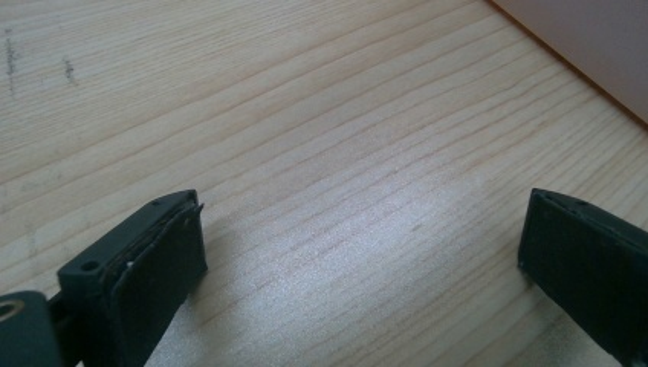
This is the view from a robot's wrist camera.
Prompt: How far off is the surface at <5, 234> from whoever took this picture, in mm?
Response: 106 millimeters.

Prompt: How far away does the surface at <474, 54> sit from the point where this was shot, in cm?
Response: 13.9 centimeters.

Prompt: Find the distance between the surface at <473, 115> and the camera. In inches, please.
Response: 5.0 inches.

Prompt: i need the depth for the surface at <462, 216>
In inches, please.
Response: 4.3 inches.

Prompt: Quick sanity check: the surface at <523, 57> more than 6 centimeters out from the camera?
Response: Yes.

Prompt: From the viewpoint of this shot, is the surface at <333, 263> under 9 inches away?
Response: Yes.

